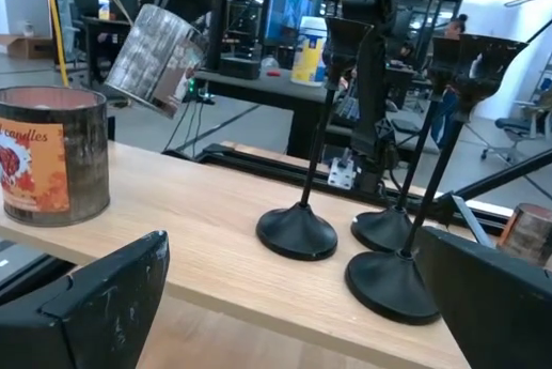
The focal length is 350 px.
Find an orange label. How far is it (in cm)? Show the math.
Position in the image: (30, 142)
Edge pixels: (1, 165), (64, 159)
Size in the image = √((64 − 1)² + (165 − 159)²) = 63 px
Physical size ≈ 4.3 cm
Depth = focal length × physical size / size in the image = 350 × 4.3 / 63 = 23.9 cm
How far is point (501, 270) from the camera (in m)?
0.073
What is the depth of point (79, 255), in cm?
23.1
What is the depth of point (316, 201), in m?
0.358
